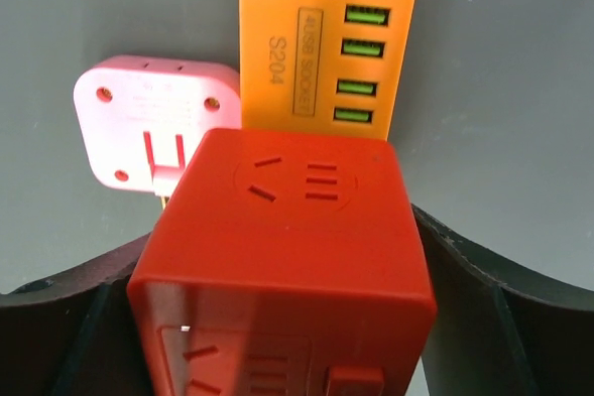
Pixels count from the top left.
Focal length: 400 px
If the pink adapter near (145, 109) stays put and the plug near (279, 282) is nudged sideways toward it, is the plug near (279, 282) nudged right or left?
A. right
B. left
B
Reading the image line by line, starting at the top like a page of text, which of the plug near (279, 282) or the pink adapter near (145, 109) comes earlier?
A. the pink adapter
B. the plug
A
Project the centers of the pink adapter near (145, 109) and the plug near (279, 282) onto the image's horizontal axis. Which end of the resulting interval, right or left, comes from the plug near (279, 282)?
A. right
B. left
A
